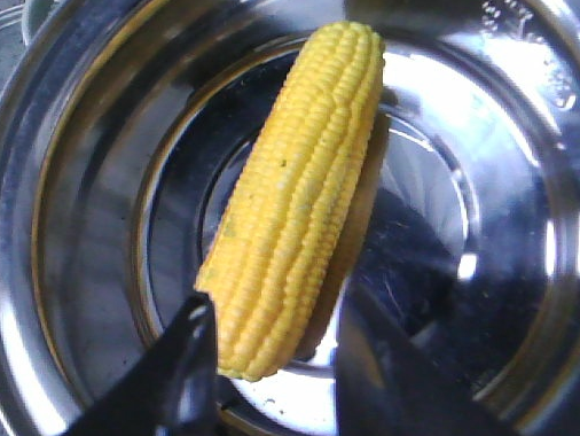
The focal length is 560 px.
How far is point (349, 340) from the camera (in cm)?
9.6
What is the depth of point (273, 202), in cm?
20.5
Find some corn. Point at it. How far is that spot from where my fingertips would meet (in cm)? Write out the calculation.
Where the fingertips would meet: pixel (276, 330), depth: about 11.7 cm
Corn: pixel (264, 267), depth: about 19.9 cm
Forward = object depth - fingertip depth = 19.9 - 11.7 = 8.2 cm
Right of the fingertips: about -0.4 cm
Down from the fingertips: about 0.0 cm
Distance = sqrt(forward^2 + right^2 + down^2) = sqrt(8.2^2 + (-0.4)^2 + 0.0^2) = 8.2 cm
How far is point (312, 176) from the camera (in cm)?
20.7
